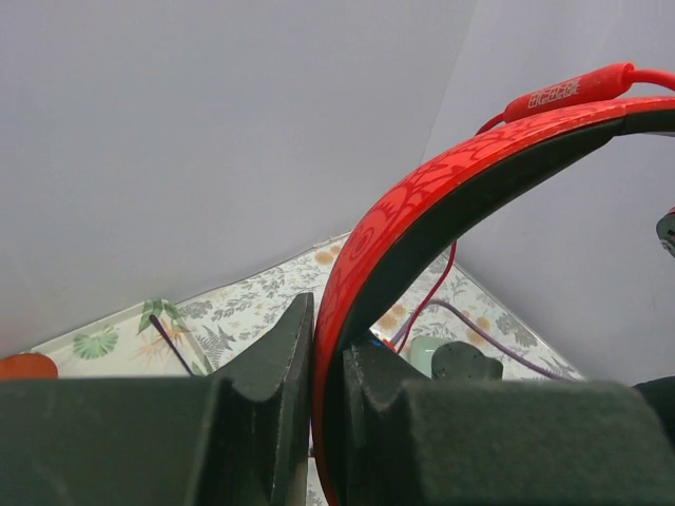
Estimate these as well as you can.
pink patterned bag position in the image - No pink patterned bag visible.
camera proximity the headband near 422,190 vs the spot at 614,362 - The headband near 422,190.
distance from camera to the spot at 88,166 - 54.5 centimeters.
